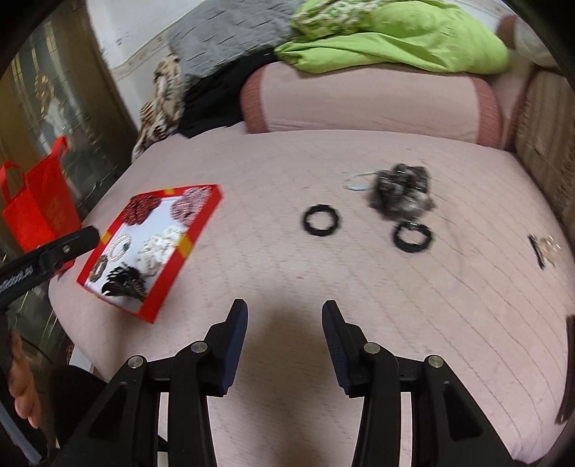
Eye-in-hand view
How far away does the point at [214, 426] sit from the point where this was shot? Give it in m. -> 0.159 m
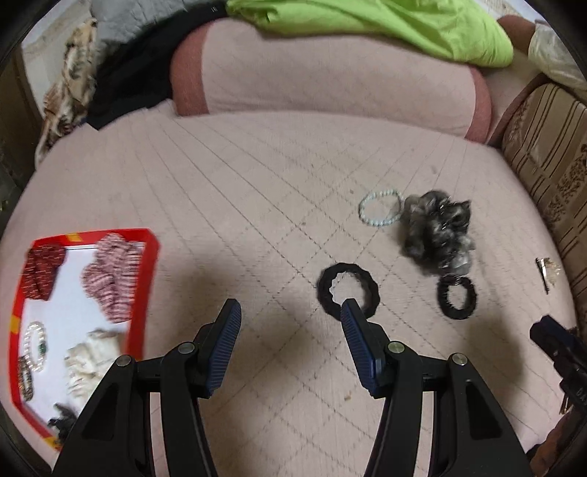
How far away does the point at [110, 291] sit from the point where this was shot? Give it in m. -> 0.150 m
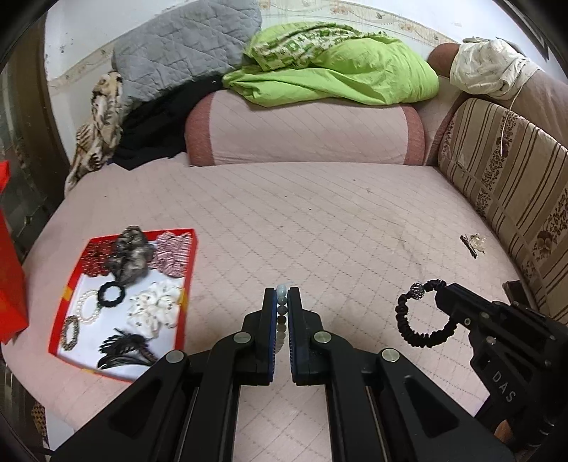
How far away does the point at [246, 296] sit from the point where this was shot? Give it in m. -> 0.304 m
